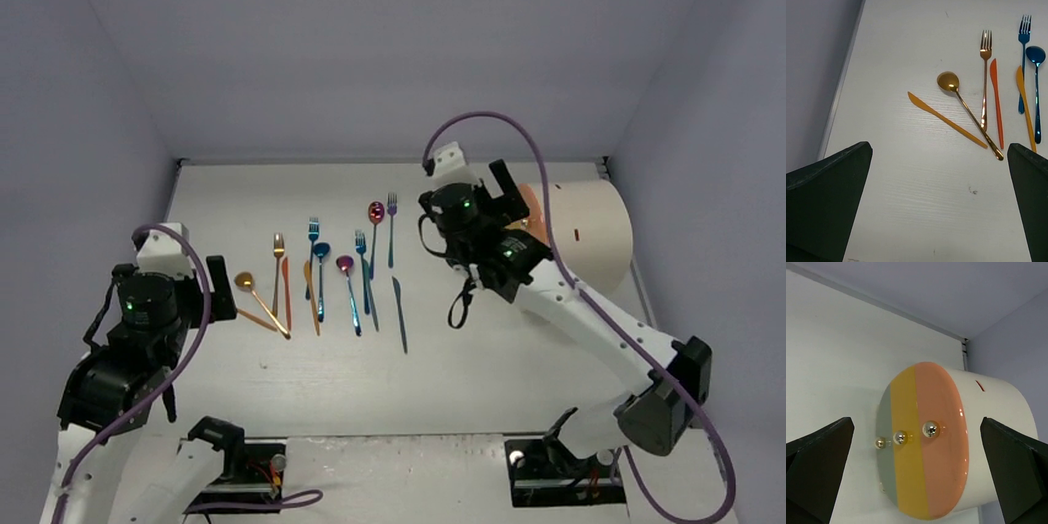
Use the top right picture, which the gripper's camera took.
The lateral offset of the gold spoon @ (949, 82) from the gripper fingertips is 0.3 in right.
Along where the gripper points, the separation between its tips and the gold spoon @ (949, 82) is 10.6 in.
